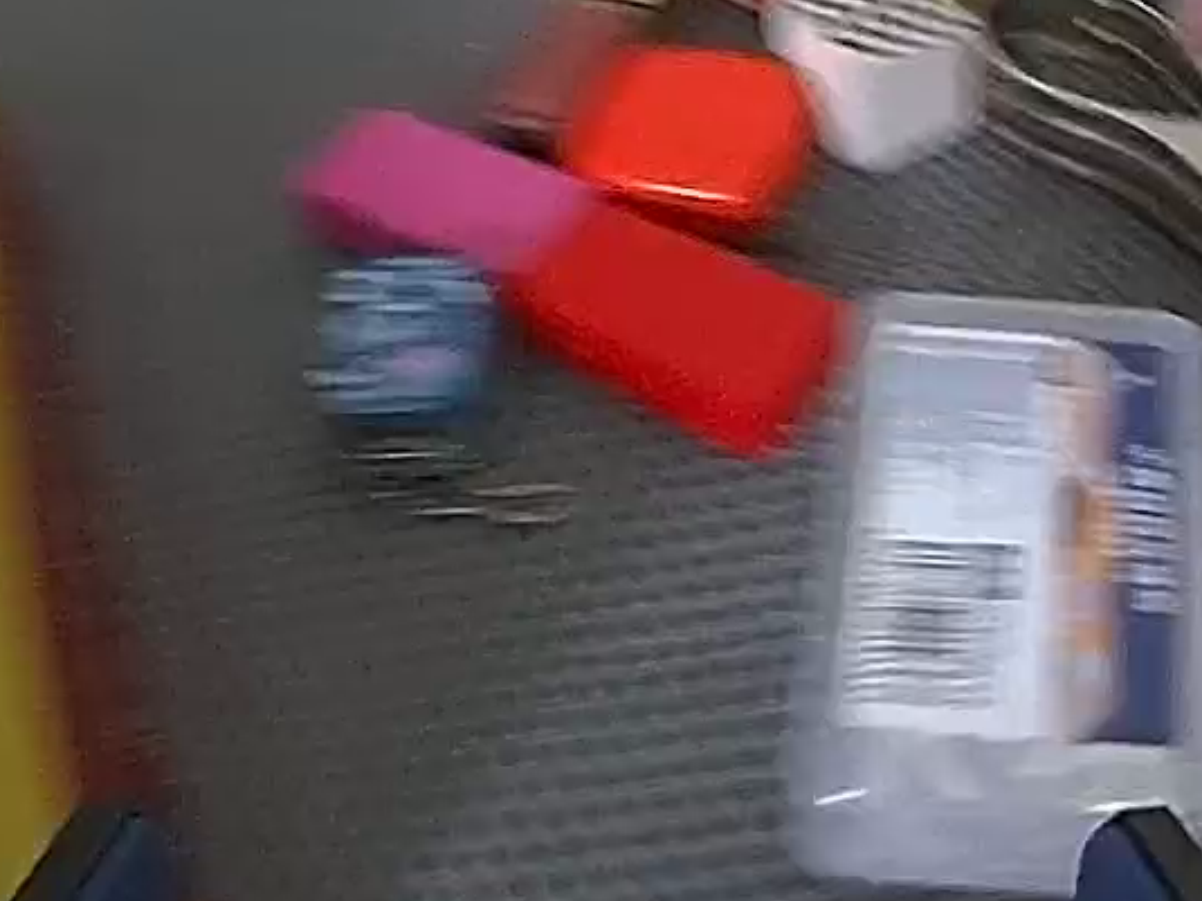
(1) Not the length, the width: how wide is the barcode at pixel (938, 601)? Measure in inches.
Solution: The real width of the barcode at pixel (938, 601) is roughly 0.8in.
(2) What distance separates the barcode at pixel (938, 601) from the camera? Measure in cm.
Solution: The distance between the lens and the barcode at pixel (938, 601) is 18.6cm.
